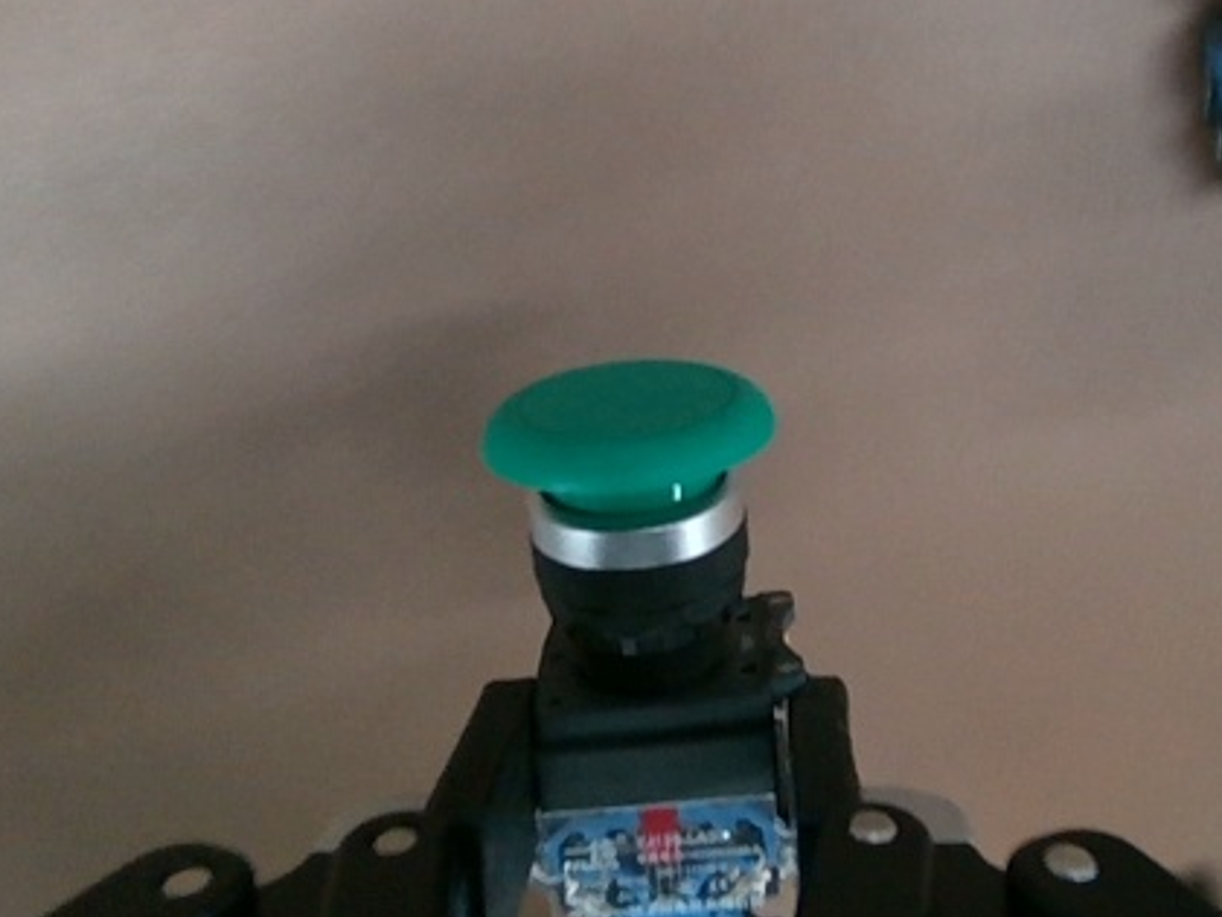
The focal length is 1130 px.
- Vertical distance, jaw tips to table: 0.138 metres.
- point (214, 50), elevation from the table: 0.000 metres.
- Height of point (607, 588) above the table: 0.148 metres.
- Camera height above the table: 0.271 metres.
